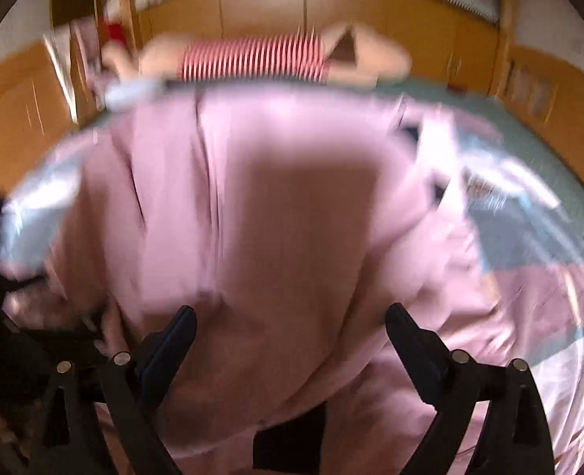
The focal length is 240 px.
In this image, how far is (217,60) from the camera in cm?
67.2

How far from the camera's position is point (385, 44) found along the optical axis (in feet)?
1.922

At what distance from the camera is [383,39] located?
1.926 ft

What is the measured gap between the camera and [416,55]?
2.655ft

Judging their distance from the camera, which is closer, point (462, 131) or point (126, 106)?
point (462, 131)

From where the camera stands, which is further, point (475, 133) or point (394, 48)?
point (394, 48)

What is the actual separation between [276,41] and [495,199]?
83.6 cm

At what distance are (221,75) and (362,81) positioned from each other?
0.502 meters

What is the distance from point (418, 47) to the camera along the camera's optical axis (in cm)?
77.6

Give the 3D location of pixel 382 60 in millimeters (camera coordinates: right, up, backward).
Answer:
(299, 590, -609)

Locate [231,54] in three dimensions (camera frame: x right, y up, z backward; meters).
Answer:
(-0.218, 0.654, -0.665)

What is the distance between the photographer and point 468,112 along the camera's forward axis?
1.660 feet

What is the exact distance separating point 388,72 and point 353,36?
175mm

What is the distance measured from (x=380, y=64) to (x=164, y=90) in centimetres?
80.0

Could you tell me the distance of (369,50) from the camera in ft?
1.935

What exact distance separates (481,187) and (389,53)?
637mm

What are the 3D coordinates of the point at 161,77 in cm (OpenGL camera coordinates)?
(-50.6, 61.8, -68.7)

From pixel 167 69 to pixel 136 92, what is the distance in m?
0.146

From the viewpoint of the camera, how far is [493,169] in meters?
0.303

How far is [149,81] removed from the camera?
2.143 feet

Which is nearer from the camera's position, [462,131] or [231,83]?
[462,131]
